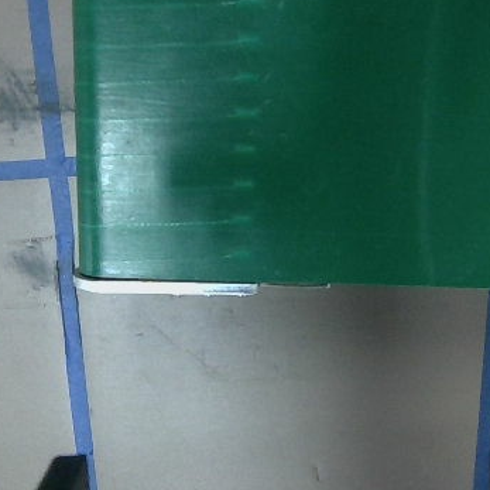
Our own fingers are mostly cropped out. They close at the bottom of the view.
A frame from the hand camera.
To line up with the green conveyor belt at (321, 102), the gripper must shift right.
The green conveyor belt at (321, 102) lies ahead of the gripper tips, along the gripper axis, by 12.4cm.
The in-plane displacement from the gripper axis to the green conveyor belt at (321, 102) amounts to 2.5cm right and 10.0cm up.
